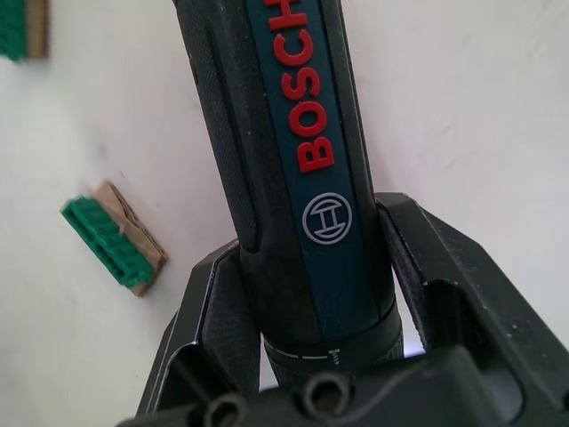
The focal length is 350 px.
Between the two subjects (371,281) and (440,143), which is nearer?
(371,281)

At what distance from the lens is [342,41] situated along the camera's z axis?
0.222ft

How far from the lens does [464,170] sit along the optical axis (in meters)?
0.116

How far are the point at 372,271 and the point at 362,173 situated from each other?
0.073 feet

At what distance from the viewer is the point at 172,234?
0.471ft

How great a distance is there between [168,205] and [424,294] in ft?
0.364

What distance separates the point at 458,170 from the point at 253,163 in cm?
8.1

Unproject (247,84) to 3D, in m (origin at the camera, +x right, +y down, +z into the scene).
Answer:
(-0.007, -0.024, 0.065)

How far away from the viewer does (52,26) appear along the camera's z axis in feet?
0.492

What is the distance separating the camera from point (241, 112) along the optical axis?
0.066 meters

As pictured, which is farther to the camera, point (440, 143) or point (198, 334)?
point (440, 143)

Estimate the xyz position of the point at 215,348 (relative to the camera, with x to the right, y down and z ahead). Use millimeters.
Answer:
(-13, 25, 64)

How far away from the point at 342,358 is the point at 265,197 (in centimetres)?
4.1

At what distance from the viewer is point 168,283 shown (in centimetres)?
14.7

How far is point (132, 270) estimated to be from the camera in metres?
0.144

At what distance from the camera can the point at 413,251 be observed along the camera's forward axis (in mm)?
64

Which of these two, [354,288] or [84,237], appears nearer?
[354,288]

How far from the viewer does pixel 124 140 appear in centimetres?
14.3

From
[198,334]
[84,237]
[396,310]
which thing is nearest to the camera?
[198,334]

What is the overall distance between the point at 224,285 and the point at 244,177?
0.024 meters

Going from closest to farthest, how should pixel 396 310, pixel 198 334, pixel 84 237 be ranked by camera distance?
pixel 198 334 → pixel 396 310 → pixel 84 237

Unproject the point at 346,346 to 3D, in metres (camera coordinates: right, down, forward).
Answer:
(0.014, 0.031, 0.079)

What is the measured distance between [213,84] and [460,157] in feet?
0.290
